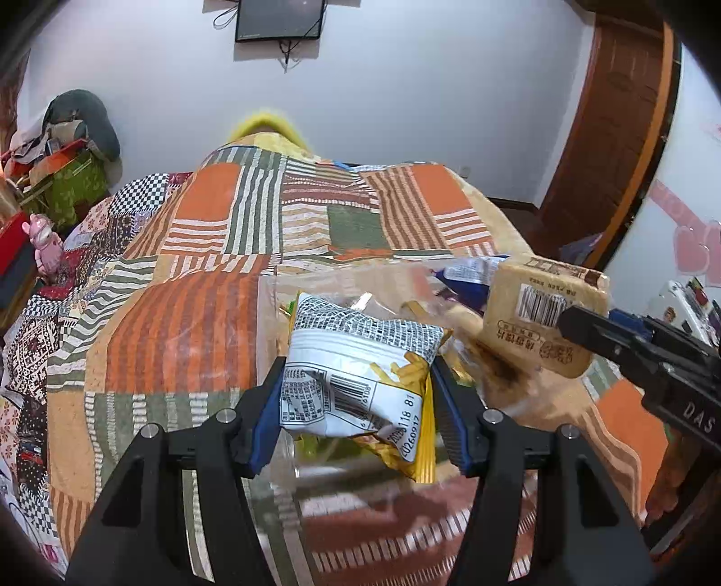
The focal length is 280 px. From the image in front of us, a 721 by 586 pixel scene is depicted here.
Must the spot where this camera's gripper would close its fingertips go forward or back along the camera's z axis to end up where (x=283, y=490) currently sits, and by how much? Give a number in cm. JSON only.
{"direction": "forward", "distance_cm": 3.5}

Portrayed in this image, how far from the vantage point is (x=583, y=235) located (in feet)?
5.01

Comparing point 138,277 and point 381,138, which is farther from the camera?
point 381,138

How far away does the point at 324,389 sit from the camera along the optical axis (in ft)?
0.28

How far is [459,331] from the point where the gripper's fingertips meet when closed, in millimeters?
132

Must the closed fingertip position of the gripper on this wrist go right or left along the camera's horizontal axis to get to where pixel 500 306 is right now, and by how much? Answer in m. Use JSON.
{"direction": "right", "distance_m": 0.083}

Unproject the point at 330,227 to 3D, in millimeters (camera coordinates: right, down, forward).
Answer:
(-55, -111, 472)

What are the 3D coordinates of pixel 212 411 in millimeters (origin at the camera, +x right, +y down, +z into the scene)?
(-124, 99, 189)

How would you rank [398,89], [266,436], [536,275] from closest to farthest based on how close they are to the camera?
[266,436] < [536,275] < [398,89]

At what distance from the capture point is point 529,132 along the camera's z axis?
1.49 metres

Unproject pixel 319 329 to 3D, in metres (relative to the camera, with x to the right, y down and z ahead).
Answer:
(-0.015, 0.013, 0.096)

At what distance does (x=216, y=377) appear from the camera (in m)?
0.21

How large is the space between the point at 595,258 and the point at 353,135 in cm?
140.8

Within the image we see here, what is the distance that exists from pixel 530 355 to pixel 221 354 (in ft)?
0.80

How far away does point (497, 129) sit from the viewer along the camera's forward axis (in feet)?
4.76

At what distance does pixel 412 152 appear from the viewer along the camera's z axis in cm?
149.3

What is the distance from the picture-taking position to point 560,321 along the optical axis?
0.379 feet

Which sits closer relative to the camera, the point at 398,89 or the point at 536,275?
the point at 536,275

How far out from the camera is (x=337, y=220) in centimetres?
48.6

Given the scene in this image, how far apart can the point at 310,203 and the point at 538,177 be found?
2.18 m

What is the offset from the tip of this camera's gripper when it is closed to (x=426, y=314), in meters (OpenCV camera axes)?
(0.058, -0.014, 0.113)

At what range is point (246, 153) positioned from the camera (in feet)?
1.91

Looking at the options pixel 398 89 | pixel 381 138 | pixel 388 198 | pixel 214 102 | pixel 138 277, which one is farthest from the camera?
pixel 381 138

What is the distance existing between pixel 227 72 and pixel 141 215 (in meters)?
0.86

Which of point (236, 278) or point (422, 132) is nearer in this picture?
point (236, 278)

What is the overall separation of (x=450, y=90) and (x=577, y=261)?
4.132 ft

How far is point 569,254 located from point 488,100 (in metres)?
1.10
